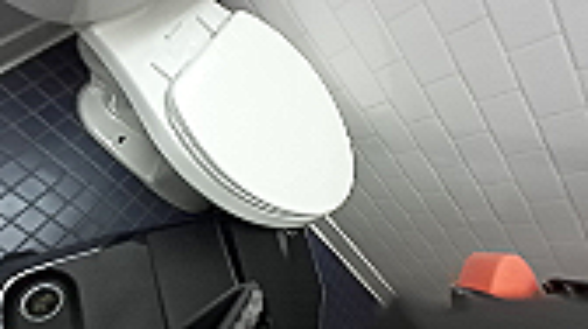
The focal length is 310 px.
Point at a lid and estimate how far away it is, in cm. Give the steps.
Pixel: (264, 113)
Edge pixels: (200, 56), (341, 197)
Size in pixels = √((341 − 200)² + (197 − 56)²) = 199 px
Actual size ≈ 40.9 cm
Distance from the camera = focal length × actual size ÷ size in pixels = 310 × 40.9 ÷ 199 = 63.7 cm
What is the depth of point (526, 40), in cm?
53.0
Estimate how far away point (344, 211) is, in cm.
114.3
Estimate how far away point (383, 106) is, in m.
0.757
